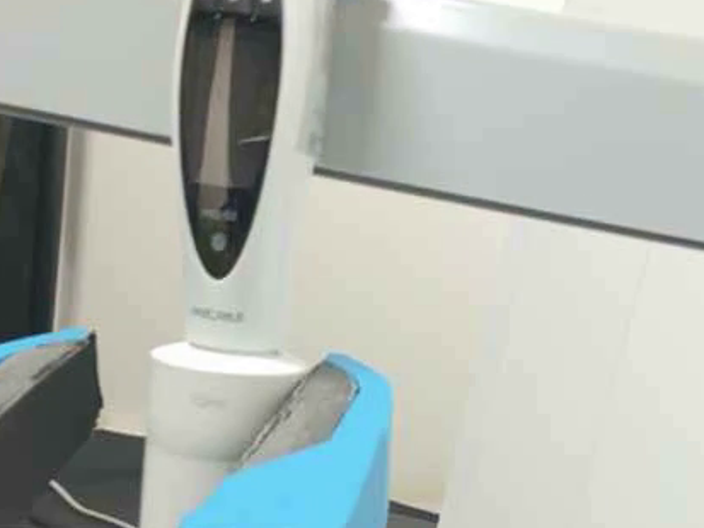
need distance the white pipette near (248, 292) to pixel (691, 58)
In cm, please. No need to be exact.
12
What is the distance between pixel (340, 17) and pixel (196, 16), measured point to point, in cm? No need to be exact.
4
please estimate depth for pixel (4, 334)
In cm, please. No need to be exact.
107
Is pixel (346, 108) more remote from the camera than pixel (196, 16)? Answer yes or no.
Yes.
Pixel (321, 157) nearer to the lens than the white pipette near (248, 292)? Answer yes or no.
No.
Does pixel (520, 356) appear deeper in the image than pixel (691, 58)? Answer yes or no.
Yes.
